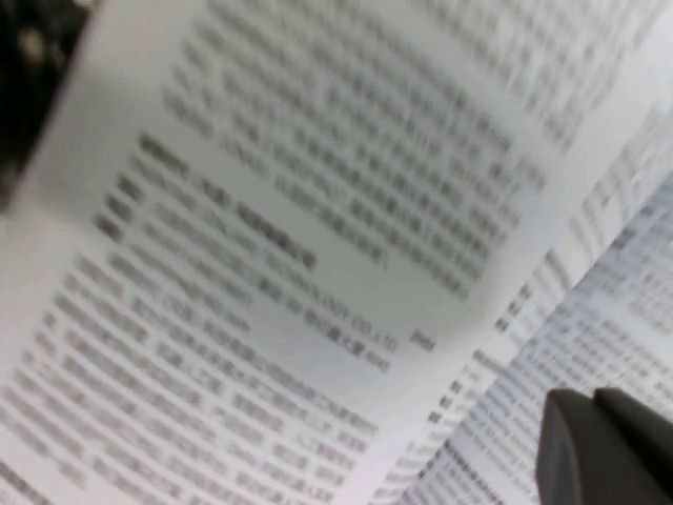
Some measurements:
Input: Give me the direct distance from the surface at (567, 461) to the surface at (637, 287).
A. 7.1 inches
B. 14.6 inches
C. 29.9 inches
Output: A
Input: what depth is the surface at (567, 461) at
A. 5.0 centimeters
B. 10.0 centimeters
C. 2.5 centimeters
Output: B
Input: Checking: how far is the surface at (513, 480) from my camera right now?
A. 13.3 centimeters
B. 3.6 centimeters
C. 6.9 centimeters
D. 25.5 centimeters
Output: D
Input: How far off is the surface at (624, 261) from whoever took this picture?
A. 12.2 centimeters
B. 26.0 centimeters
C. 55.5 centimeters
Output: B
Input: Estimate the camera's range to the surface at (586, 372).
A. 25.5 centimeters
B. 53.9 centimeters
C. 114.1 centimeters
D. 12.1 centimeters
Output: A
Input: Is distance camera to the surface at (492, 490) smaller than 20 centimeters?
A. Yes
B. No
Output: B
